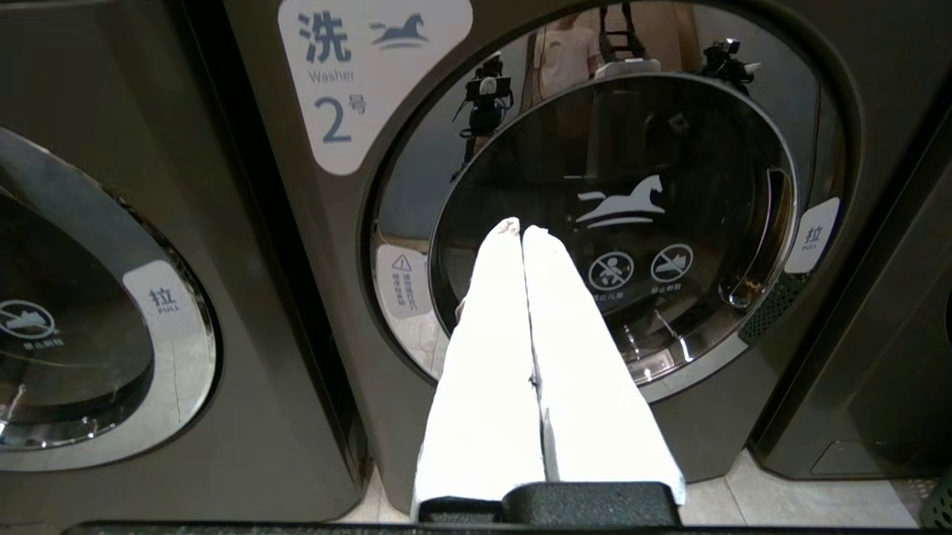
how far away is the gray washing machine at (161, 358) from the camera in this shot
22.3 in.
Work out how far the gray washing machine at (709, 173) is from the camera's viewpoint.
19.6 in.
